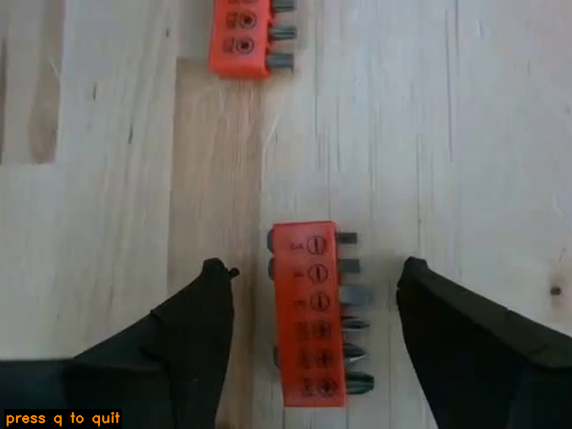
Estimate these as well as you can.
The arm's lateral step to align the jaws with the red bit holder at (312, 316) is 0.3 centimetres left.
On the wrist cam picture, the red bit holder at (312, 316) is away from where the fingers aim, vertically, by 0.4 centimetres down.
